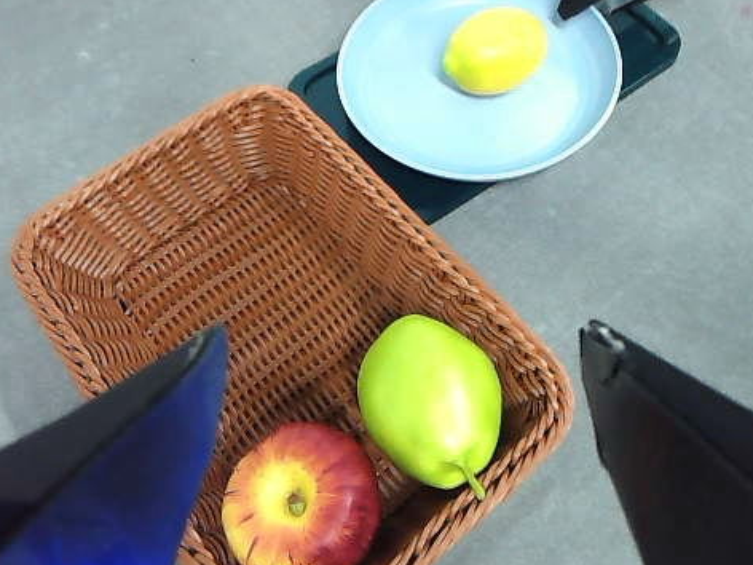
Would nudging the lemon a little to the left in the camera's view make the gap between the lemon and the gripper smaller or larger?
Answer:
smaller
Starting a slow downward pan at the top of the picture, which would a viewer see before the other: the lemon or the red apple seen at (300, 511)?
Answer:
the lemon
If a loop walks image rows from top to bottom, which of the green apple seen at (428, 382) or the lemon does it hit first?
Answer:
the lemon
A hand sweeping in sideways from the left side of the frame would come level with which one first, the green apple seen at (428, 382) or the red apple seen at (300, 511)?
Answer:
the red apple
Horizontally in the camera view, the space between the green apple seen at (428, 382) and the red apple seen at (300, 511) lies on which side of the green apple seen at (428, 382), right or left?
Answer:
left
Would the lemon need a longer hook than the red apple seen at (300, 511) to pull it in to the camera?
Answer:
yes
